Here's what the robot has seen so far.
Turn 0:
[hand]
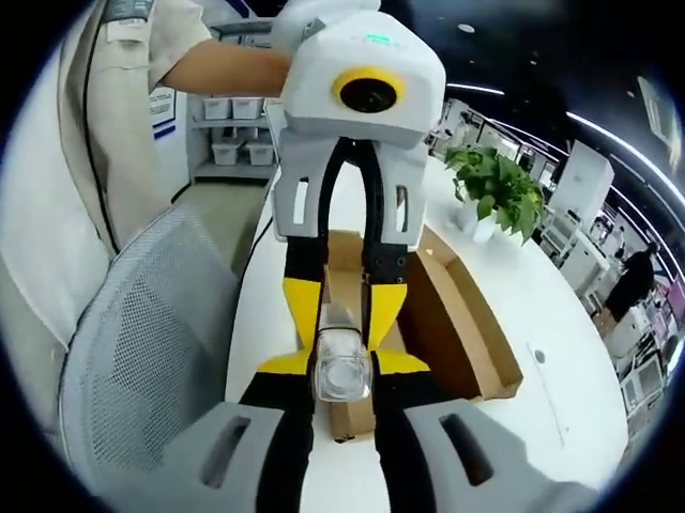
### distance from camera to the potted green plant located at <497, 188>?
~50 cm

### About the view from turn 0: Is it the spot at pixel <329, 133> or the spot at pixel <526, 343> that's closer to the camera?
The spot at pixel <329, 133>

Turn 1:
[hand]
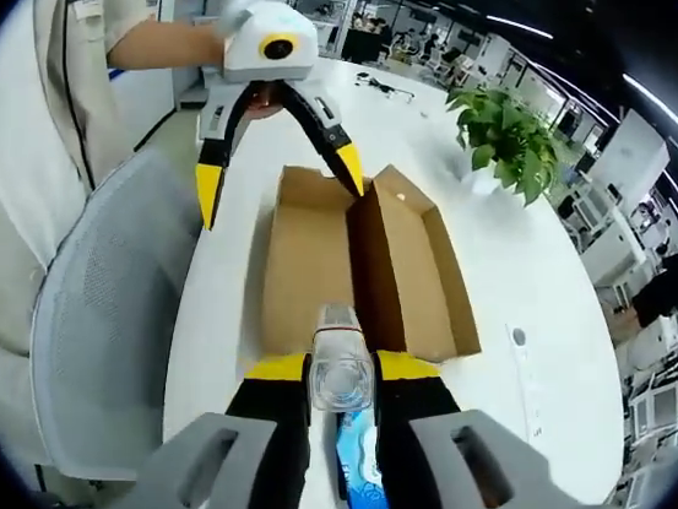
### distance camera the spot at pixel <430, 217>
~49 cm

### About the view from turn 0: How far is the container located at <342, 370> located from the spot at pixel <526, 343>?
~50 cm

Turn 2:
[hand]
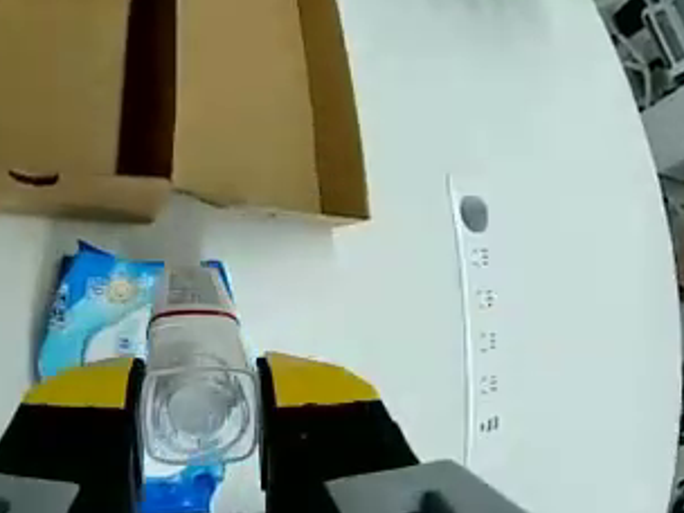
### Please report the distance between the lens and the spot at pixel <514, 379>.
~47 cm

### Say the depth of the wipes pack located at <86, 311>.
~25 cm

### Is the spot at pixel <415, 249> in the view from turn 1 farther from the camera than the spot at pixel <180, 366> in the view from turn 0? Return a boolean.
True

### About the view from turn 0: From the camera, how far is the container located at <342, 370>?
~10 cm

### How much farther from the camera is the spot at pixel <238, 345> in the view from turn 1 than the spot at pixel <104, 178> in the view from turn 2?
9 cm

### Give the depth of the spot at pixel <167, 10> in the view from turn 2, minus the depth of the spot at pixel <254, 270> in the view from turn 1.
-9 cm

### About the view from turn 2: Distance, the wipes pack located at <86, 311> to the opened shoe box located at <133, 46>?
~22 cm

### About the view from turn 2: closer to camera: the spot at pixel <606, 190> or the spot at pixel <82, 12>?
The spot at pixel <82, 12>

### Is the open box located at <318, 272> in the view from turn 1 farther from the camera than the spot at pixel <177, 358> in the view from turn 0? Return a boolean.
True

